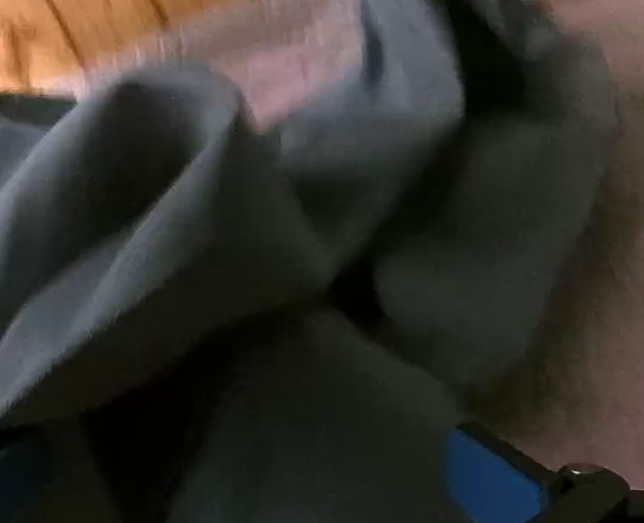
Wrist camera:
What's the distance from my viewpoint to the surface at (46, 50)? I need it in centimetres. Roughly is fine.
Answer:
Estimated at 60 centimetres.
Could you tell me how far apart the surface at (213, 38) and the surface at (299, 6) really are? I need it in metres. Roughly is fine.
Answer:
Best guess: 0.09 metres.
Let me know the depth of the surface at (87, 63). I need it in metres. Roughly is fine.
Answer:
Around 0.62 metres.
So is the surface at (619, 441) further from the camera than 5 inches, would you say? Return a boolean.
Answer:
True
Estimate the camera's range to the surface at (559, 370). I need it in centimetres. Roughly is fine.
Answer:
Close to 31 centimetres.
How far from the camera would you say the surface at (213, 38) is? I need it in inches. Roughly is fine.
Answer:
That's 24 inches.
